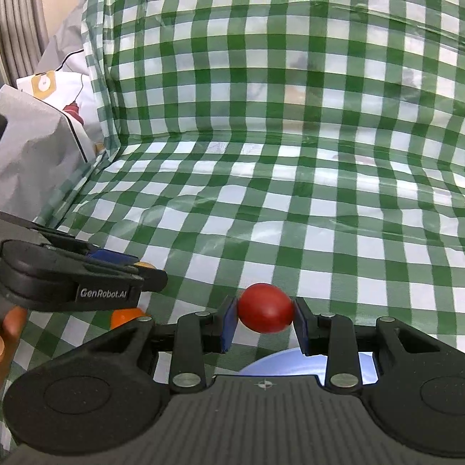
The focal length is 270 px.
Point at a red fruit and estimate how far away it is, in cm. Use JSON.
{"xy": [265, 309], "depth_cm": 13.1}
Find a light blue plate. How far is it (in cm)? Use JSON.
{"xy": [289, 362], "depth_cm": 20.4}
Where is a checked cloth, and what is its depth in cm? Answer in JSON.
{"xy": [362, 158], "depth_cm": 40.0}
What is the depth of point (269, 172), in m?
0.383
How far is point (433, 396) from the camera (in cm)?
4.4
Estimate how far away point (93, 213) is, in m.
0.334
